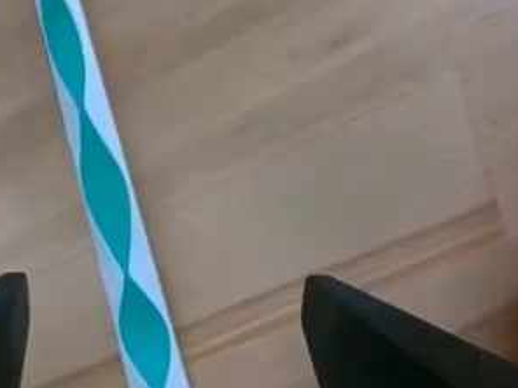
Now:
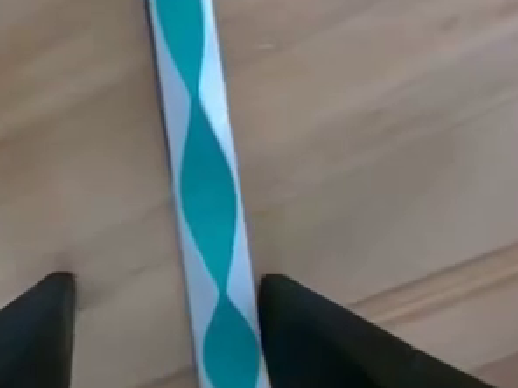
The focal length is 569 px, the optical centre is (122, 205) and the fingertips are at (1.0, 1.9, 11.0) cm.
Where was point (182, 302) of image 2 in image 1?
[101, 289]
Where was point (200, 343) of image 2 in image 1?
[117, 324]
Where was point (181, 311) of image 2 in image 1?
[103, 297]
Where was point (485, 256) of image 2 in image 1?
[363, 255]
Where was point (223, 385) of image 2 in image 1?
[142, 364]
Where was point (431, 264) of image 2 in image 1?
[318, 261]
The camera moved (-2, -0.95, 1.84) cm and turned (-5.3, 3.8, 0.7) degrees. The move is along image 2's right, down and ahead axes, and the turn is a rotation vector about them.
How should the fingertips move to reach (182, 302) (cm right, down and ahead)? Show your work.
In image 1: (101, 289)
Lens distortion: small
With the camera's turn undone = (101, 289) rotated by (5.3, -3.8, -0.7) degrees = (64, 237)
Disparity in x = 64 - 182 = -118 px
Pixels from centre = 64 - 122 = -58 px
Depth = (focal length * move right - pixels from centre * move ahead) / disparity = (569 * (-2) - (-58) * 1.84) / (-118) = (-1138 - (-106.72)) / (-118) = -1031.28 / (-118) = 8.7 cm
Right of the camera = (x - centre x) * depth / focal length = (182 - 122) * 8.7 / 569 = 0.9 cm
Down from the camera = (y - centre y) * depth / focal length = (302 - 205) * 8.7 / 569 = 1.5 cm
From the fingertips = (right, down, depth) - fingertips = (0.9, 1.5, 8.7) - (1.0, 1.9, 11.0) = (-0.1, -0.4, -2.3) cm
Between the fingers? maybe
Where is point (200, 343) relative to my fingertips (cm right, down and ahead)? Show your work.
In image 1: (117, 324)
Lens distortion: small
With the camera's turn undone = (117, 324) rotated by (5.3, -3.8, -0.7) degrees = (81, 270)
Disparity in x = 81 - 200 = -119 px
Pixels from centre = 81 - 122 = -41 px
Depth = (focal length * move right - pixels from centre * move ahead) / disparity = (569 * (-2) - (-41) * 1.84) / (-119) = (-1138 - (-75.44)) / (-119) = -1062.56 / (-119) = 8.9 cm
Right of the camera = (x - centre x) * depth / focal length = (200 - 122) * 8.9 / 569 = 1.2 cm
Down from the camera = (y - centre y) * depth / focal length = (343 - 205) * 8.9 / 569 = 2.2 cm
From the fingertips = (right, down, depth) - fingertips = (1.2, 2.2, 8.9) - (1.0, 1.9, 11.0) = (0.2, 0.3, -2.1) cm
Between the fingers? yes
